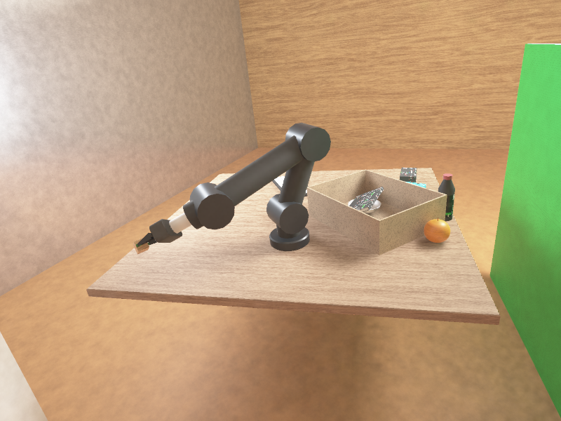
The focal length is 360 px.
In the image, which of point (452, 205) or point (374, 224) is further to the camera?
point (452, 205)

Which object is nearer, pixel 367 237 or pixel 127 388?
pixel 367 237

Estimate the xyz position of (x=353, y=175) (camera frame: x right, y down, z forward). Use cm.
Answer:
(30.2, -14.8, 150.0)

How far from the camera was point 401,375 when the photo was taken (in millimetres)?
1473

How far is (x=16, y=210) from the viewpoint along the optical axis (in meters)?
2.387

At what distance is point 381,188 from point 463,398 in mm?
846

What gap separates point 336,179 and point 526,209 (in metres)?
0.820

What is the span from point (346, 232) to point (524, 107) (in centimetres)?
101.1

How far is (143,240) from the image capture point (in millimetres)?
1019

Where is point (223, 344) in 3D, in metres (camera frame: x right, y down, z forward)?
(-0.275, 0.647, 1.733)

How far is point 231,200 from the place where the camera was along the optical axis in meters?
1.007

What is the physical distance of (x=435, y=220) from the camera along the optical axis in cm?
114.7

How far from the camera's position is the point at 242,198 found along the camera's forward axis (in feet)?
3.464

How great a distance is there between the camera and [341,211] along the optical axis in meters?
1.242

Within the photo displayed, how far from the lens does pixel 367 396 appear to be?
55.05 inches

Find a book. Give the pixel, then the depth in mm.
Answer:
[366, 200], 1331 mm

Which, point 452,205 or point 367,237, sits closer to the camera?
point 367,237

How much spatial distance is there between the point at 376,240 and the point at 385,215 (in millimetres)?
281
